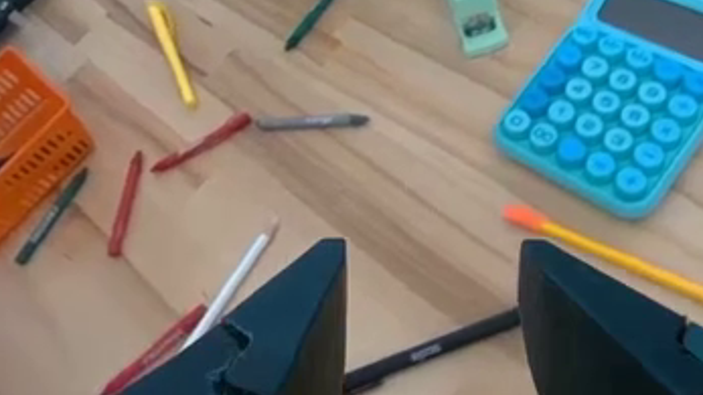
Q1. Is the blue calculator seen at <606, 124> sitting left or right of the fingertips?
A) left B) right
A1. B)

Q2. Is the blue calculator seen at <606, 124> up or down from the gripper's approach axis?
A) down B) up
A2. A)

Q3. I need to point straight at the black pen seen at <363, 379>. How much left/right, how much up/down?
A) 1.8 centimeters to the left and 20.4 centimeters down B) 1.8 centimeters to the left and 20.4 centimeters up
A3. A)

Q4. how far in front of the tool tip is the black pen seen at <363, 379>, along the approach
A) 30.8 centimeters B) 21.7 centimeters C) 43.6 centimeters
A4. B)

